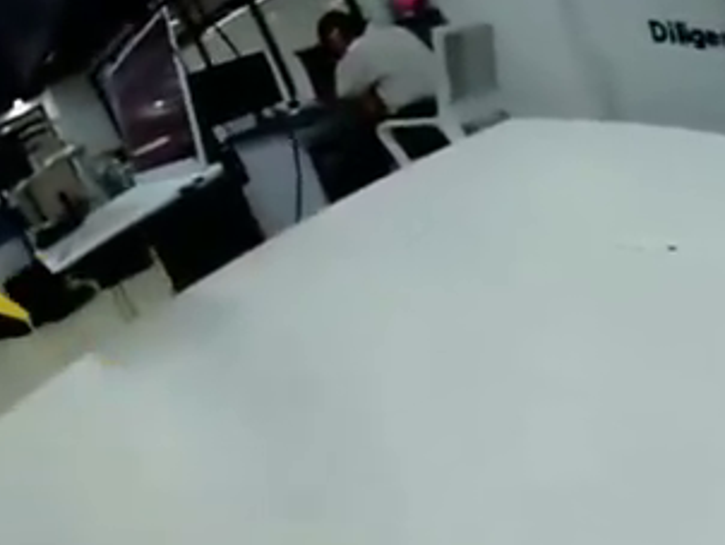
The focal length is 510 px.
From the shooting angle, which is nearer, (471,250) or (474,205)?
(471,250)

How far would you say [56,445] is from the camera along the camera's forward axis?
350mm

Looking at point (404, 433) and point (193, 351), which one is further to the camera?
point (193, 351)

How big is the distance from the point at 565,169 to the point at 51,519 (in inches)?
28.36

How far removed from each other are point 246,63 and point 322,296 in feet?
8.25

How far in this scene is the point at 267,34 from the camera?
3768 mm

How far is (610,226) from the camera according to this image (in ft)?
1.56

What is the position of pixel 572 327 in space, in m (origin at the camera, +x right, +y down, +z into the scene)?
(0.149, 0.029, 0.337)

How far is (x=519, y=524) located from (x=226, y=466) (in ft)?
0.58

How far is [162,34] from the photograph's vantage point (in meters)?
0.60

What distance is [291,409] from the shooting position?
32.6 cm

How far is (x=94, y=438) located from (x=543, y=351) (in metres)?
0.34

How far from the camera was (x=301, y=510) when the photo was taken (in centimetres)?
24.1

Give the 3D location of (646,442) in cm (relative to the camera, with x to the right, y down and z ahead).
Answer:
(15.7, 7.5, 23.0)

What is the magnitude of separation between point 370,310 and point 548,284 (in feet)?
0.50

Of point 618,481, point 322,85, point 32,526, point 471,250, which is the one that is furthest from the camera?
point 322,85

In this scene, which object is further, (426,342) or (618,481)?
(426,342)

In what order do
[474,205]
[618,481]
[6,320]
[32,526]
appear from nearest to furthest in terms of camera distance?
[6,320], [618,481], [32,526], [474,205]

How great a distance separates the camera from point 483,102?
74.22 inches

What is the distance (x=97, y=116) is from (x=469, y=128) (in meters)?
4.55

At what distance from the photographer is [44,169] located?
3415 mm

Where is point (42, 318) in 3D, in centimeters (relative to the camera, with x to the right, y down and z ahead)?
(-228.9, 24.3, 314.0)

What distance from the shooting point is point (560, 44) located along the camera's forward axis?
197.2 cm
